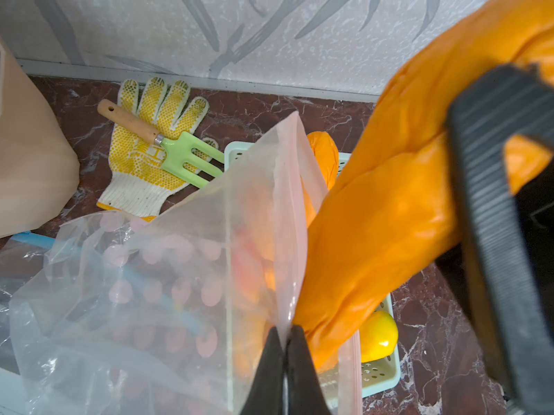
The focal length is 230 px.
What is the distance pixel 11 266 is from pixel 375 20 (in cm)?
62.0

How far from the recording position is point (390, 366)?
34.4 cm

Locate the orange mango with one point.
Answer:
(387, 215)

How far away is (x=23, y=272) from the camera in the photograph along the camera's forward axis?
0.980ft

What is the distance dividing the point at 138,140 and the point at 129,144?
0.045 ft

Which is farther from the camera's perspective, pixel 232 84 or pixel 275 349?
pixel 232 84

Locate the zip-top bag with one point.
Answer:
(171, 287)

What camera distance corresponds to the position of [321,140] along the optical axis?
12.60 inches

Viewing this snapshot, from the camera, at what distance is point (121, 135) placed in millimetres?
358

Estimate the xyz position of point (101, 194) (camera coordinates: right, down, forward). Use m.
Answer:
(-0.236, -0.017, 0.325)

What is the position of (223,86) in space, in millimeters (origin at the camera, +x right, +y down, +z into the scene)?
(-102, -217, 450)

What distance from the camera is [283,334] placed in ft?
0.273

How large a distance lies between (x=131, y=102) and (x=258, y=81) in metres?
0.234

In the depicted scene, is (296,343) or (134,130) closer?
(296,343)

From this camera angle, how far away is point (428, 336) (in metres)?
0.471

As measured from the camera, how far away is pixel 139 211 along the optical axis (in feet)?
1.115

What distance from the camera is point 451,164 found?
62mm

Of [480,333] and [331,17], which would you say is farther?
[331,17]

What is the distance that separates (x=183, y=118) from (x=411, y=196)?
1.315ft
